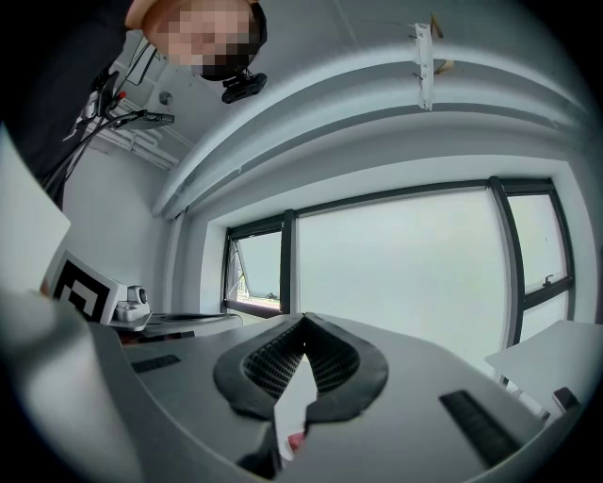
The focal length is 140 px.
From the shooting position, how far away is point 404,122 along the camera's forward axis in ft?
1.848

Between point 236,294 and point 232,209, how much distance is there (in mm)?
999

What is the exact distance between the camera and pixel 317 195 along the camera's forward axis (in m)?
0.970

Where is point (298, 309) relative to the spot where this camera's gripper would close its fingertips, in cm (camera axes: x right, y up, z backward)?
(-3.7, -48.1, -93.5)

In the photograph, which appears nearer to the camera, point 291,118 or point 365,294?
point 291,118

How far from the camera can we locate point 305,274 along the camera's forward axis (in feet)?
3.601

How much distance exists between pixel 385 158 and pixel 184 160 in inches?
55.17

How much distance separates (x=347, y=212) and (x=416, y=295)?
0.741 m

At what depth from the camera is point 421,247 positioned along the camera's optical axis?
756 millimetres

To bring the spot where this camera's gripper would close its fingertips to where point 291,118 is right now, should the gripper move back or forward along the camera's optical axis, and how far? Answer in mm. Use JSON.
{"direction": "forward", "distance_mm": 493}

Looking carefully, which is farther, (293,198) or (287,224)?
(287,224)

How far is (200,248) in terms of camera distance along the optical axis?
137.2 cm

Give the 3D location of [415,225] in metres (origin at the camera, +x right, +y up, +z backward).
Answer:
(0.730, 0.099, -0.798)

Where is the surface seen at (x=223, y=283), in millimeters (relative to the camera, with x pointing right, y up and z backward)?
(-896, -476, -1439)

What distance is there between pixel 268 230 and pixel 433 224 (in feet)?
4.251

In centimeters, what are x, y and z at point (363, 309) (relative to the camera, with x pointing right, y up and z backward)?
(39.2, -45.6, -85.0)

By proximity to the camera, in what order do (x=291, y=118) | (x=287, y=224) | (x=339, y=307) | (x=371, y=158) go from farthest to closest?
(x=287, y=224)
(x=339, y=307)
(x=371, y=158)
(x=291, y=118)

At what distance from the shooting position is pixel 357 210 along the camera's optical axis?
1.006 meters

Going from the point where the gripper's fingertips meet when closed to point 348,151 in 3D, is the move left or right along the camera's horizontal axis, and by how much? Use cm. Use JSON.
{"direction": "right", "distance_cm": 27.2}

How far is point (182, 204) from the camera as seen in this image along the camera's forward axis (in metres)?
1.299

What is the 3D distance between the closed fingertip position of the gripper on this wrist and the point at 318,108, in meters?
0.822

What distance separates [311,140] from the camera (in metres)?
0.771

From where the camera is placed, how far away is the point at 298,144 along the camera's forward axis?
0.809 m

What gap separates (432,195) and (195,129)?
2954 mm

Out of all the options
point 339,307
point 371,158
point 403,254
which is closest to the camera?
point 371,158

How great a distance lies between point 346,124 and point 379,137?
0.695ft

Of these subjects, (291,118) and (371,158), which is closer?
(291,118)
